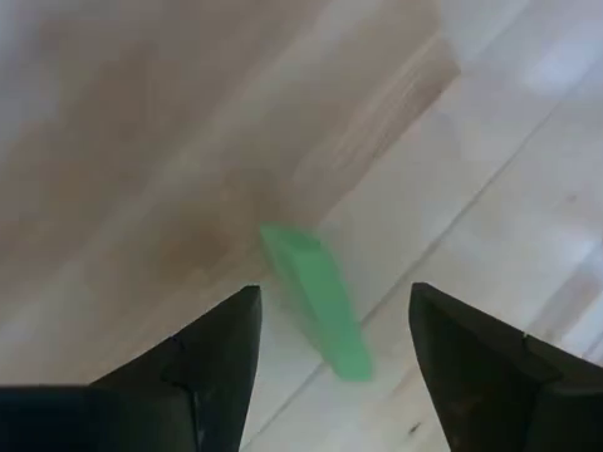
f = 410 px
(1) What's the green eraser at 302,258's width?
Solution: ~18 mm.
